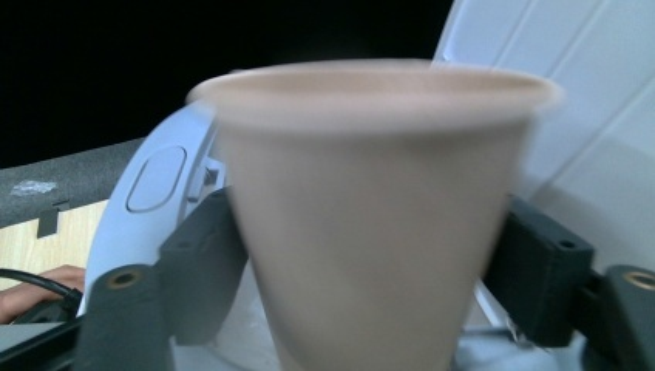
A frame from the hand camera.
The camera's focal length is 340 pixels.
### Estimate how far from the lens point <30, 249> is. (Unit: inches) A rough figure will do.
16 in

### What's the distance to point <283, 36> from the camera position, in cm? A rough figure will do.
117 cm

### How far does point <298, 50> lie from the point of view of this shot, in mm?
1204 mm

